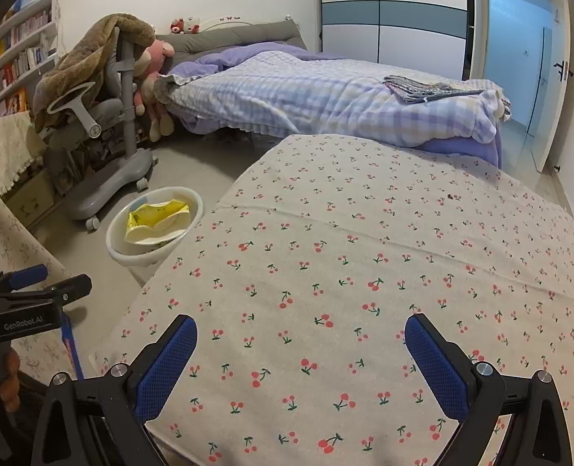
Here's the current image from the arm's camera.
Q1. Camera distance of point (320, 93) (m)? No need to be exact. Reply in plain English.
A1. Roughly 0.6 metres from the viewpoint.

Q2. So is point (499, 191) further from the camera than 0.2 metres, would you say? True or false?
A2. True.

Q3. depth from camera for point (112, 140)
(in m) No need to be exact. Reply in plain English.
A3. The depth is 1.4 metres.

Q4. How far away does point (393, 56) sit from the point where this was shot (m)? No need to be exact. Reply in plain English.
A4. 1.8 metres or so.

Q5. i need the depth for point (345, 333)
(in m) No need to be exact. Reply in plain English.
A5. It's 0.2 metres away.

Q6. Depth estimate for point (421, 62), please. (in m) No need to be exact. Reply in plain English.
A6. Maybe 1.7 metres.

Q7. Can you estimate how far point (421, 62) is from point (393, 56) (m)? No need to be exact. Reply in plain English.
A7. Approximately 0.3 metres.

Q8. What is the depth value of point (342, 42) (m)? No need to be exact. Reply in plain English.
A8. I'd say 2.1 metres.

